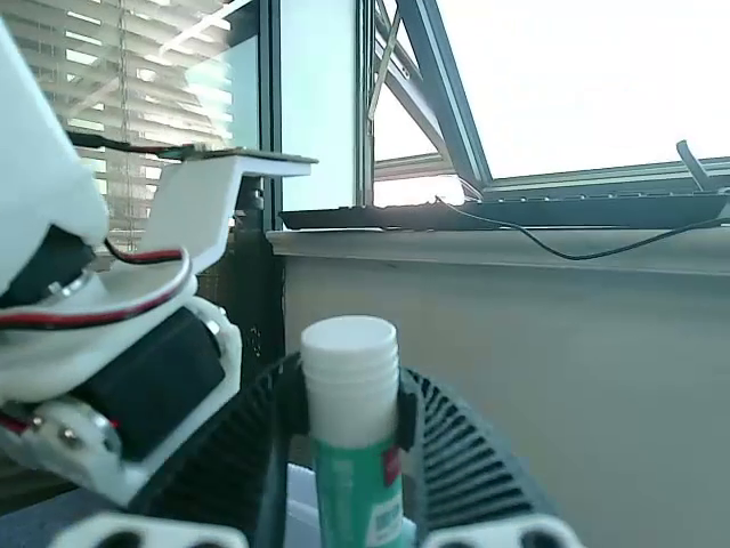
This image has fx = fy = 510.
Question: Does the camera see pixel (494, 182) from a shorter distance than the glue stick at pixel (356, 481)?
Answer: No.

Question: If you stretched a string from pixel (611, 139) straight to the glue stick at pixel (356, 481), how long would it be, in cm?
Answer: About 75.8 cm.

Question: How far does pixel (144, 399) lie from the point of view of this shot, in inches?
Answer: Roughly 4.9 in.

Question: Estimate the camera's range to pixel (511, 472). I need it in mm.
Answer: About 88 mm from the camera.

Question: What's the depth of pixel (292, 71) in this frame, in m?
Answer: Roughly 0.744 m.

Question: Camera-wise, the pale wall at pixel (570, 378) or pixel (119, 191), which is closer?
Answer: The pale wall at pixel (570, 378) is nearer the lens.

